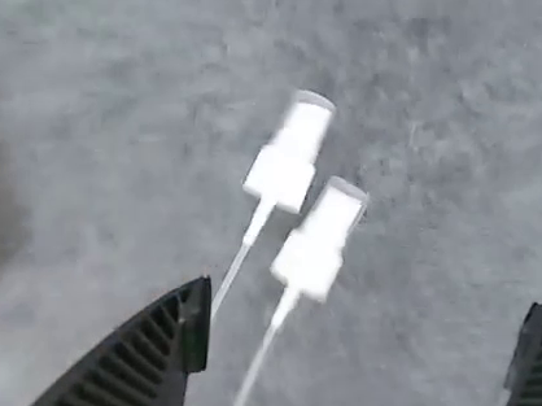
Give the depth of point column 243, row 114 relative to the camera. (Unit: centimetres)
24.7 cm
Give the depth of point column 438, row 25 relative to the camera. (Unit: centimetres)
24.9 cm
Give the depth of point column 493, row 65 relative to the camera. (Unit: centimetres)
25.0 cm
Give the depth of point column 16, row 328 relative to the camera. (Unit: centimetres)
24.3 cm
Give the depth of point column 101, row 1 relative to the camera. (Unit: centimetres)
24.9 cm
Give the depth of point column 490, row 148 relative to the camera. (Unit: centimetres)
24.9 cm
